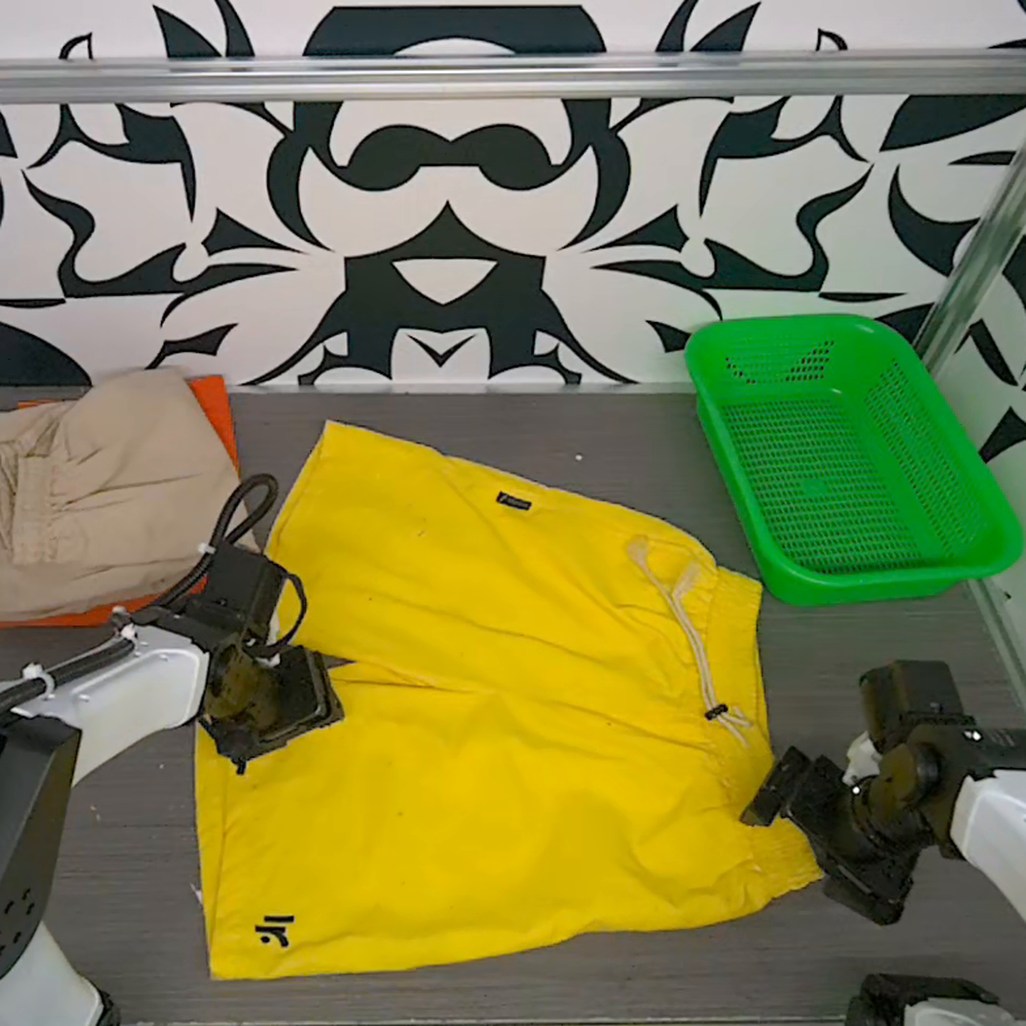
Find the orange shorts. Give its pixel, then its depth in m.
(212, 389), 1.242 m
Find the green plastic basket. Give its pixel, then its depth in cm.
(846, 469), 116.2 cm
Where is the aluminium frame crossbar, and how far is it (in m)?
(228, 76), 0.971 m
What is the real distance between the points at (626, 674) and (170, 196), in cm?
69.6
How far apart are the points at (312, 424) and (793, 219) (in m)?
0.601
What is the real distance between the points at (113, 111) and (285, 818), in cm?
71.3
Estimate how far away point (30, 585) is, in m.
0.992
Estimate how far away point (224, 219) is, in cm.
110.5
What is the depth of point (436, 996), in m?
0.802
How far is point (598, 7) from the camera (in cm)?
92.6
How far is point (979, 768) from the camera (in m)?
0.595
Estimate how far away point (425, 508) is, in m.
1.116
